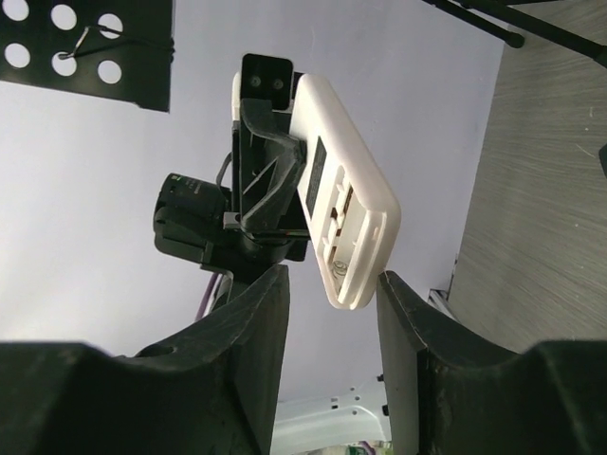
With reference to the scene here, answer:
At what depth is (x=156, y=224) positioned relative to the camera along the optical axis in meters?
0.36

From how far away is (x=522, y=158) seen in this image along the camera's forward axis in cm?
52.8

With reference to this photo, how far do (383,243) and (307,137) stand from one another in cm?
8.6

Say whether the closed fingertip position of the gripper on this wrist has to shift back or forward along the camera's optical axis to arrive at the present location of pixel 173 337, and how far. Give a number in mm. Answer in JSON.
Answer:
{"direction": "back", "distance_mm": 63}

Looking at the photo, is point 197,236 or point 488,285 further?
point 488,285

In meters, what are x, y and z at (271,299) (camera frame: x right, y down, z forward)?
(-0.008, 0.019, 0.110)

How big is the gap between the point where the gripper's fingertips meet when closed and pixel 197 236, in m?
0.23

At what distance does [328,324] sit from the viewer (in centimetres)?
81.0

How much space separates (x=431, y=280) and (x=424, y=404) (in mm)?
776

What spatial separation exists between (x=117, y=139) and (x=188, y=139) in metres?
0.12

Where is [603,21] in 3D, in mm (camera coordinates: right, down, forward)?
(313, -216, 397)

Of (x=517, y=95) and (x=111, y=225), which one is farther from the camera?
(x=111, y=225)

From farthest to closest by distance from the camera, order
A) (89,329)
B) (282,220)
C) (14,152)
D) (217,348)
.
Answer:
(89,329)
(14,152)
(282,220)
(217,348)

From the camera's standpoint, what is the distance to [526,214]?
49.9 centimetres

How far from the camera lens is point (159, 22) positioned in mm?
399

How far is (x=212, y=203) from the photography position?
1.174 ft

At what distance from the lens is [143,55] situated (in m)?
0.41

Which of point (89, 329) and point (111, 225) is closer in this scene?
point (111, 225)

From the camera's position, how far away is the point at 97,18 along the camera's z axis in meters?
0.40

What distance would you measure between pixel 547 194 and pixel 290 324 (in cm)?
52.0

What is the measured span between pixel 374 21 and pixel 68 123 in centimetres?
53.9

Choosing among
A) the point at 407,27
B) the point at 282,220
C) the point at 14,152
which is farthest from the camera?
the point at 14,152

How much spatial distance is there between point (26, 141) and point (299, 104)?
686 mm

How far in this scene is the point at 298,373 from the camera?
2.744 ft

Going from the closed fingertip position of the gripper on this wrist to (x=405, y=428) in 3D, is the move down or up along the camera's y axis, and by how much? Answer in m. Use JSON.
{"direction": "down", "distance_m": 0.023}

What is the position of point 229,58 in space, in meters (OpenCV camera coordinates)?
(-0.121, -0.280, 0.691)

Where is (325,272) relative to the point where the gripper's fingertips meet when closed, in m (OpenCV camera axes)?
(-0.001, 0.002, 0.025)
